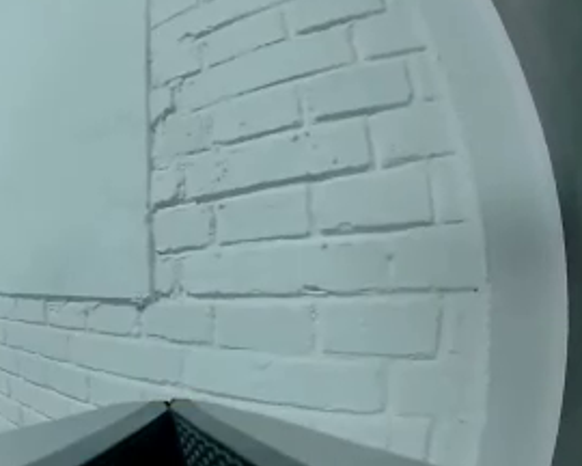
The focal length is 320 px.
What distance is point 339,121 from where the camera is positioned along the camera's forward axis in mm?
351

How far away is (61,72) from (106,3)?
166 mm

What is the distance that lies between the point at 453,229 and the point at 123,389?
0.45 m

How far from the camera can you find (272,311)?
351 millimetres

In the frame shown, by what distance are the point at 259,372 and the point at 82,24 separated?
69.9 centimetres

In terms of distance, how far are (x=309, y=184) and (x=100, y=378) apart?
407mm

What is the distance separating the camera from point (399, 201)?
32.8 centimetres

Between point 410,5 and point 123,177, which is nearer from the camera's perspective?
point 410,5

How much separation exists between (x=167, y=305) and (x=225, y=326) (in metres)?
0.09

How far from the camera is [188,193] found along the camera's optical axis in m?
0.39

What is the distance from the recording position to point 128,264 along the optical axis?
40.8 centimetres

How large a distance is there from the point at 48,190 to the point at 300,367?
51.7 cm

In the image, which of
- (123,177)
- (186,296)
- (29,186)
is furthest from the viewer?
(29,186)

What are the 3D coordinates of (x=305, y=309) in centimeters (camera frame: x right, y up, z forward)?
(1.6, -7.8, 34.2)

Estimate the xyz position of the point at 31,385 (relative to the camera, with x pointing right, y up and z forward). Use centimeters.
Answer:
(-47.7, -30.5, 45.3)

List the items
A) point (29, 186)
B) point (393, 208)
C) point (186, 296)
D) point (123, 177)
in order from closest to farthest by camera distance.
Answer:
1. point (393, 208)
2. point (186, 296)
3. point (123, 177)
4. point (29, 186)

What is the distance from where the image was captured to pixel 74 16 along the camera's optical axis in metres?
0.51

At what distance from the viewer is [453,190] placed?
0.32 meters

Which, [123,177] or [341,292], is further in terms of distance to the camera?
[123,177]

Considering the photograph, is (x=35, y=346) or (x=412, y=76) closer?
(x=412, y=76)

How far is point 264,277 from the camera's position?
356 mm

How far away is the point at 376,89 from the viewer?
34.3 cm

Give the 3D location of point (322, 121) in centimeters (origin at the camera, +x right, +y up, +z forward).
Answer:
(3.7, 11.8, 35.5)
